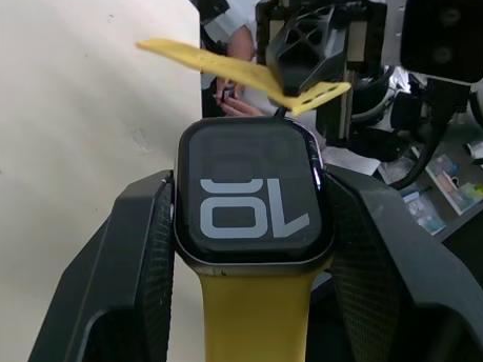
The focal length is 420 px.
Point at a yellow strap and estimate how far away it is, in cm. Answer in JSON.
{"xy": [255, 315], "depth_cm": 8.7}
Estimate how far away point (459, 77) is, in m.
0.18
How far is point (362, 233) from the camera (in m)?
0.07
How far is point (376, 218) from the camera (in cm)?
7.0
